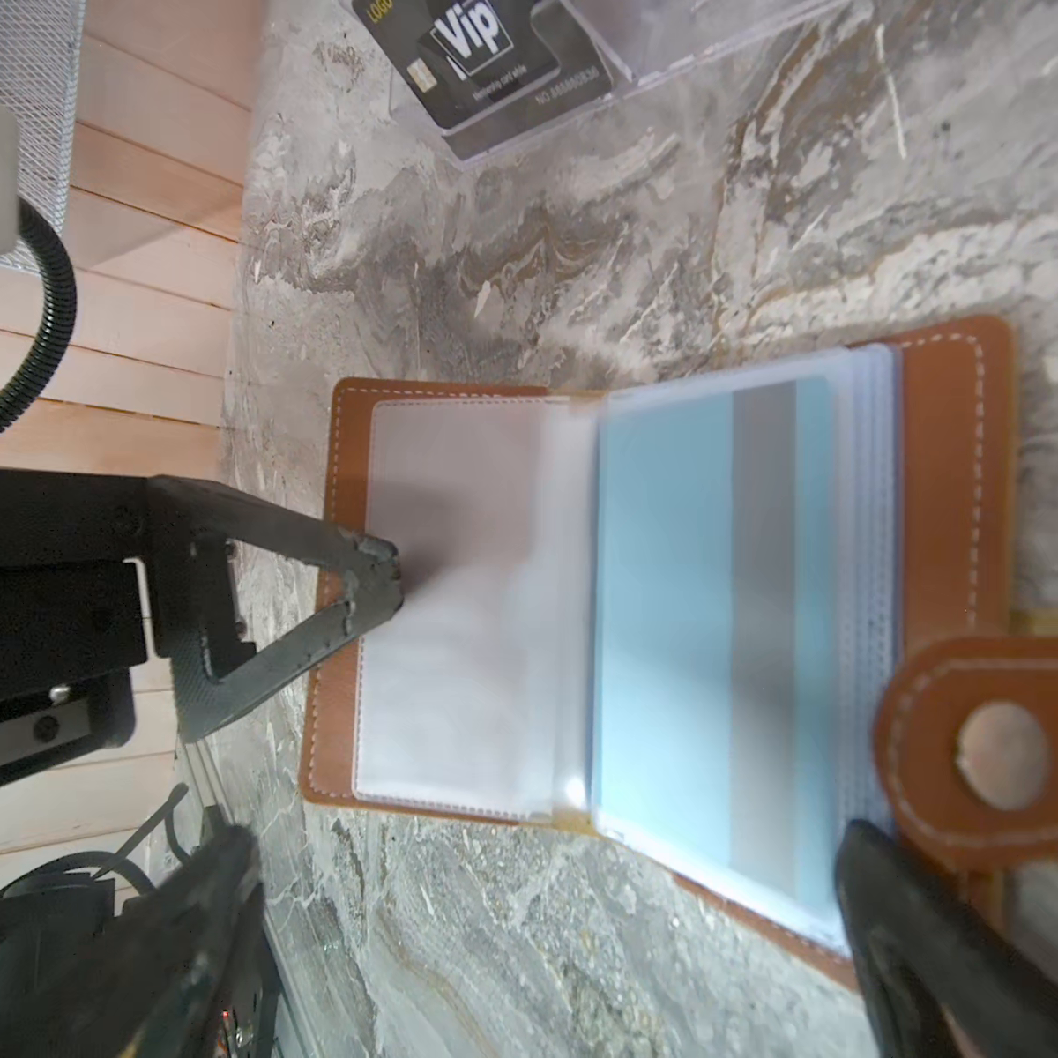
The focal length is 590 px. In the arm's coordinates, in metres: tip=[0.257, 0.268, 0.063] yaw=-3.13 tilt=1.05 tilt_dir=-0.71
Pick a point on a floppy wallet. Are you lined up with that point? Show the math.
Floppy wallet: at (704, 651)
Spot straight below the gripper: (696, 805)
Gap right in the picture ~ 0.003 m
Gap up in the picture ~ 0.028 m
Picture right, in the arm's axes = (cos(yaw), sin(yaw)) = (cos(-3.13), sin(-3.13)) = (-1.000, -0.012)
Picture up, in the arm's axes = (-sin(yaw), cos(yaw)) = (0.012, -1.000)
Move = gap right * picture right + gap up * picture up = 0.003 * (-1.000, -0.012) + 0.028 * (0.012, -1.000) = (-0.003, -0.028) m
Goal = tip + move = (0.257, 0.268) + (-0.003, -0.028) = (0.254, 0.240) m
Length of the move = sqrt((-0.003)**2 + (-0.028)**2) = 0.028 m
Lined up (within 0.02 m)? 0.028 >= 0.02, so no
